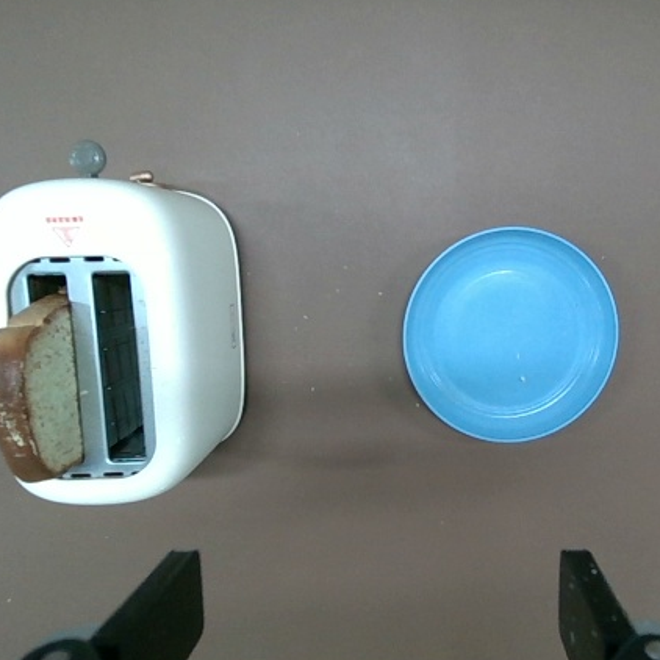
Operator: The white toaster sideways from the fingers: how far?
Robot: 149 millimeters left
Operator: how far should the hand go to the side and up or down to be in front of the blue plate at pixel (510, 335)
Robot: 94 millimeters right, 24 millimeters up
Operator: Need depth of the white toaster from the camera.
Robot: 437 millimeters
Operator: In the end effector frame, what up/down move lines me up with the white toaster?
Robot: 53 millimeters up
